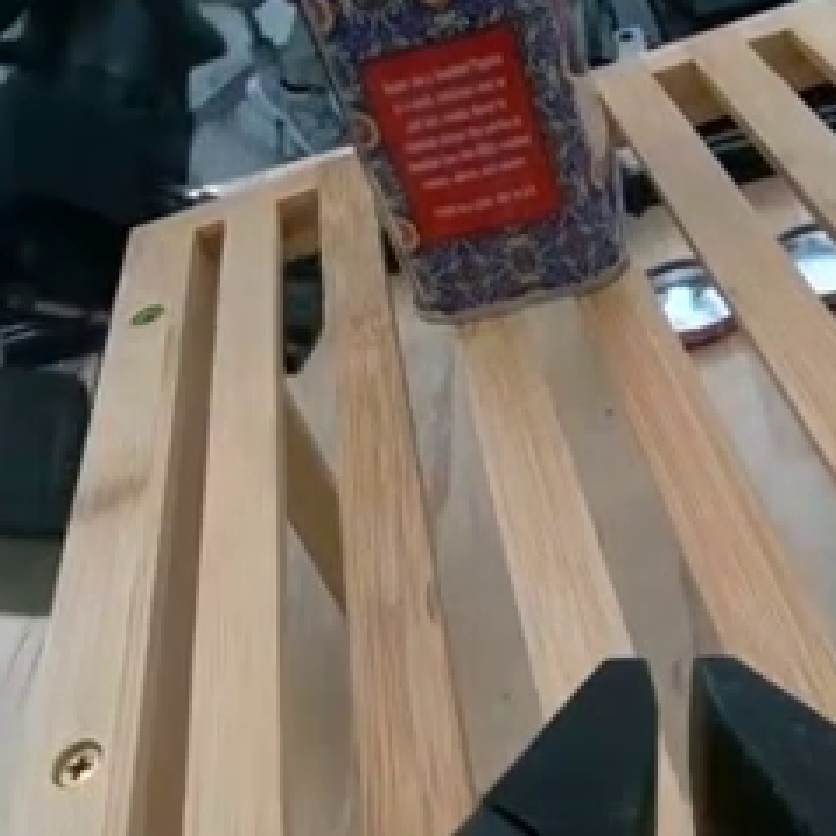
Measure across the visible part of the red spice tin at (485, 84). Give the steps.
True span ~ 4.6 cm
Opposite edges: (344, 121), (575, 62)
Apparent span = sqrt((575 - 344)**2 + (121 - 62)**2) = 238 px
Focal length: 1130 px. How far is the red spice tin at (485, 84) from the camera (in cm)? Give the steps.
Distance = focal length * true span / apparent span = 1130 * 4.6 / 238 = 21.8 cm
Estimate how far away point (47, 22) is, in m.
0.388
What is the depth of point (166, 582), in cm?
20.1
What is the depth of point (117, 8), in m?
0.388
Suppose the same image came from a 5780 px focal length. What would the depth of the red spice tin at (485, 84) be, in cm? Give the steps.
Distance = focal length * true span / apparent span = 5780 * 4.6 / 238 = 111.7 cm
